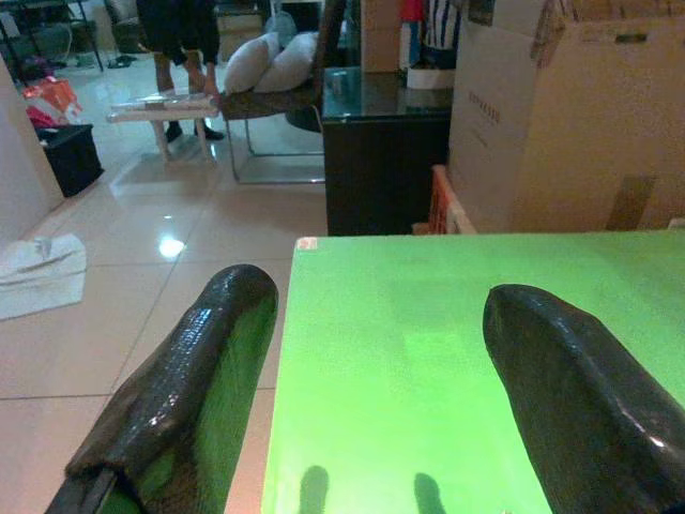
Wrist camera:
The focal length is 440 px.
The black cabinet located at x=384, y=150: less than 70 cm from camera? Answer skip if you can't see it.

no

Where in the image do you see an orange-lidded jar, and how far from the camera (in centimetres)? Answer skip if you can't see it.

skip

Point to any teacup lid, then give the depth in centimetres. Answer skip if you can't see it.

skip

